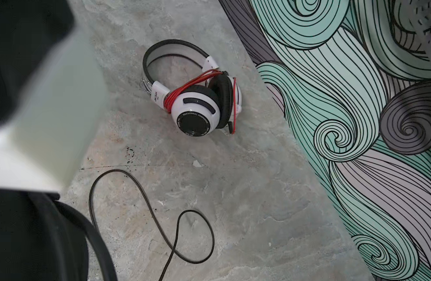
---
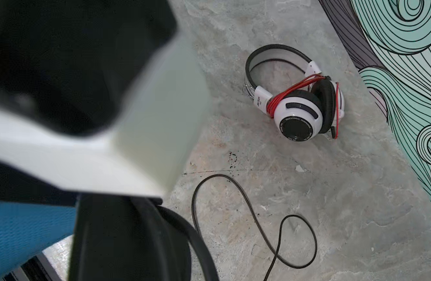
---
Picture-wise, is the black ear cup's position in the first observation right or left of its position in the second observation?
left

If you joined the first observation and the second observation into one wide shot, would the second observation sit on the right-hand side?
no

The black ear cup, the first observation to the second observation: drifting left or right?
right

